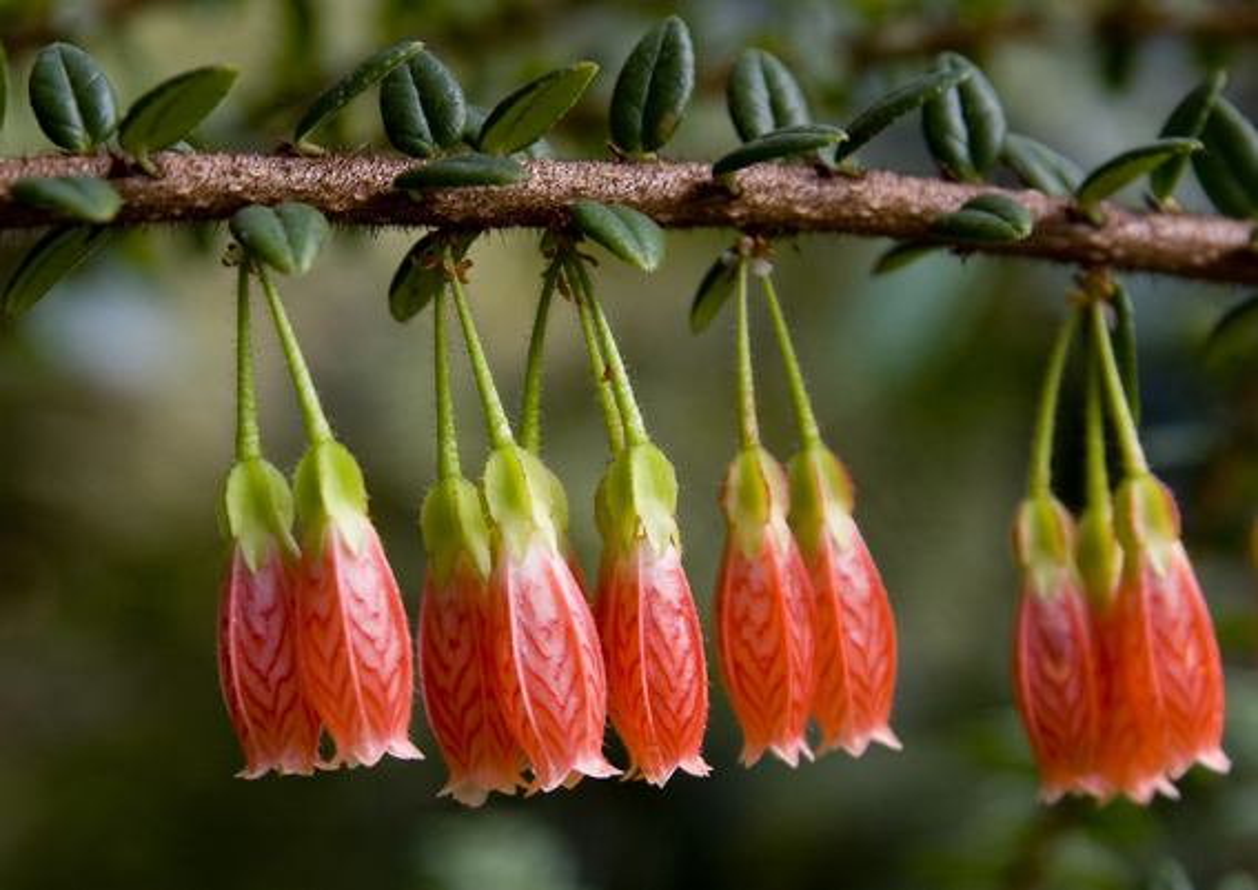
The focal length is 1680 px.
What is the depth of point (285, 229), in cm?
10.6
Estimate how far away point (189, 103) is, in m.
0.106
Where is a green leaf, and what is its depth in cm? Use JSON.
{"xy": [1125, 347], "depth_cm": 13.2}
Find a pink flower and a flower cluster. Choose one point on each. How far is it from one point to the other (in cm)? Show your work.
Pink flower: at (1157, 655), depth ~ 13.0 cm
Flower cluster: at (1112, 618), depth ~ 13.3 cm
Gap in the image plane ~ 0.4 cm
Depth gap = 13.3 - 13.0 = 0.3 cm
Distance = sqrt(gap in the image plane**2 + depth gap**2) = sqrt(0.4**2 + 0.3**2) = 0.5 cm
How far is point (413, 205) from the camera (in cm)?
11.4
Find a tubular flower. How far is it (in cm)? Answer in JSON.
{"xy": [542, 629], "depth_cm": 11.8}
